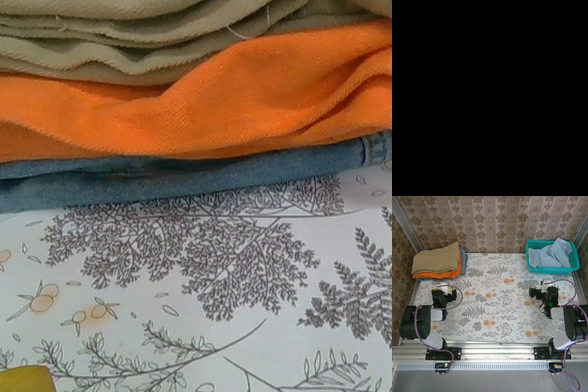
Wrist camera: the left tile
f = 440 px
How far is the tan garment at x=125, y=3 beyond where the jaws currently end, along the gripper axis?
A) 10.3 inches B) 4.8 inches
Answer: B
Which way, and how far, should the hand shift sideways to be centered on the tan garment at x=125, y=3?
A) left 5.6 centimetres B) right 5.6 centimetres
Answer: A
